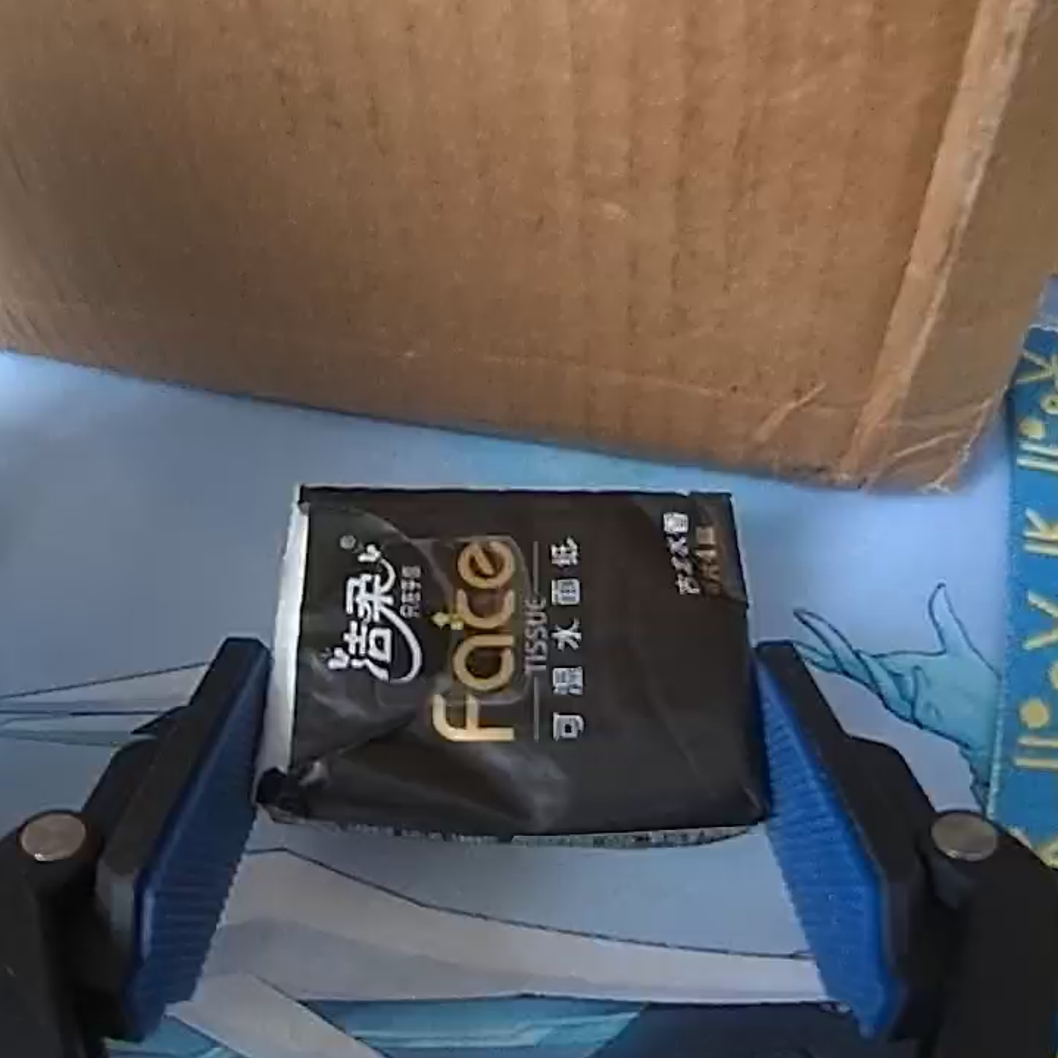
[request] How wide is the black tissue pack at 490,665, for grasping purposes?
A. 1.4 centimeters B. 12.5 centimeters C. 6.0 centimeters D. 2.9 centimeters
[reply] C.
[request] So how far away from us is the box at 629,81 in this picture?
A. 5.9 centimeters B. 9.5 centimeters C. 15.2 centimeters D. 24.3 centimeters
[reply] B.
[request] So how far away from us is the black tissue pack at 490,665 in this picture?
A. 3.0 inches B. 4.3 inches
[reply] B.
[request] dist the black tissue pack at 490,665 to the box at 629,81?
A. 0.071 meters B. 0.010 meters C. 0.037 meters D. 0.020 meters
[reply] A.
